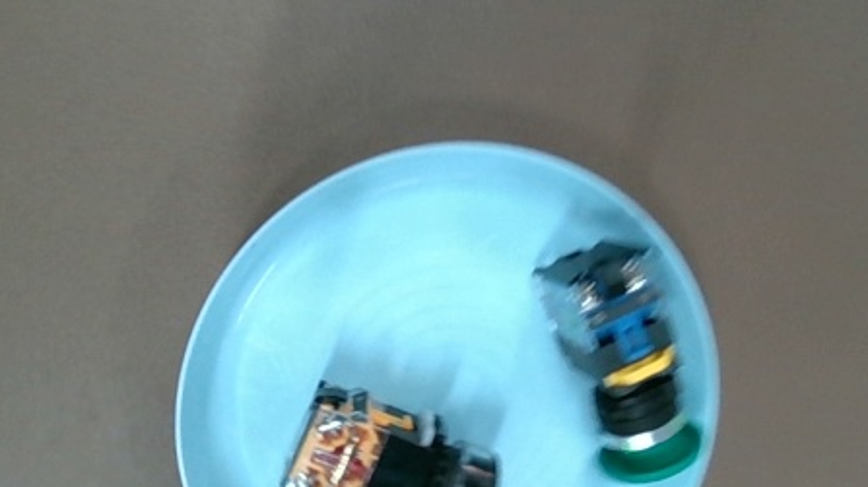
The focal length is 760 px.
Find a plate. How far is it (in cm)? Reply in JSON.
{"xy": [408, 262], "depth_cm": 25.8}
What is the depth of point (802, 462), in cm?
30.3
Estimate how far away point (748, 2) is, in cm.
26.6
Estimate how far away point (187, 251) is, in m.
0.246
